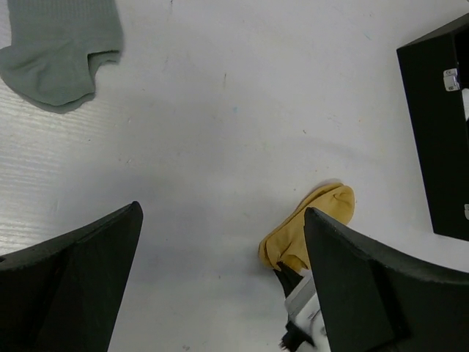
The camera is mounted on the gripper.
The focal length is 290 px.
**Question:** How far would my fingertips travel in a straight line to get to the mustard sock located at 283,245?
**Answer:** Approx. 227mm.

**Question:** What lateral offset separates the muted grey sock located at 62,38 from the gripper's fingertips?
**Answer:** 131mm to the left.

**Question:** If the gripper moves 99mm in the direction it points, is it still short of the muted grey sock located at 62,38, or not? Yes or no?
**Answer:** Yes.

